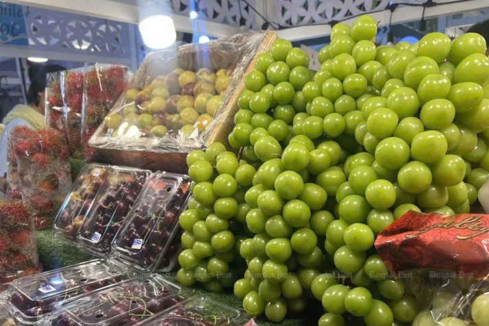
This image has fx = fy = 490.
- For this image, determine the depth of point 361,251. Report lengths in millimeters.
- Depth: 416 millimeters.
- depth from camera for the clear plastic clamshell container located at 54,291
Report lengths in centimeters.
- It's 58.0 centimeters away.
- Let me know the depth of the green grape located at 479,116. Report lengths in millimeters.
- About 416 millimeters.
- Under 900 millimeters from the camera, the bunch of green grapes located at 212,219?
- yes
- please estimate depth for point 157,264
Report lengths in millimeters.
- I'd estimate 617 millimeters.
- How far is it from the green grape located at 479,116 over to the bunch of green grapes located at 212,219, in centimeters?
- About 27.8 centimeters apart.
